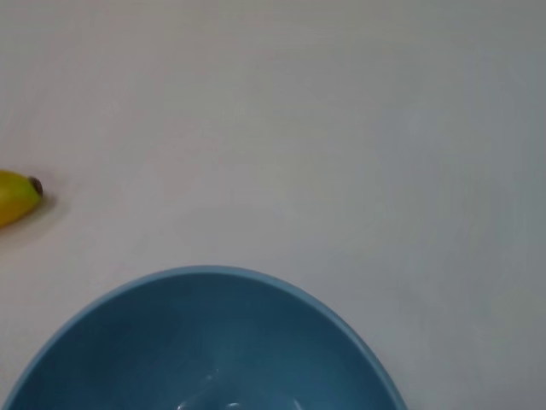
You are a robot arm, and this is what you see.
From the lens, point <431, 97> is about 29.1 centimeters away.
As far as I can tell, point <436, 174> is 27.0 centimeters from the camera.
The distance from the camera to point <355, 186> is 27.6 centimeters.
The camera sees point <479, 396> at a depth of 22.3 centimeters.
Measured from the camera, point <399, 67> is 30.3 centimeters away.
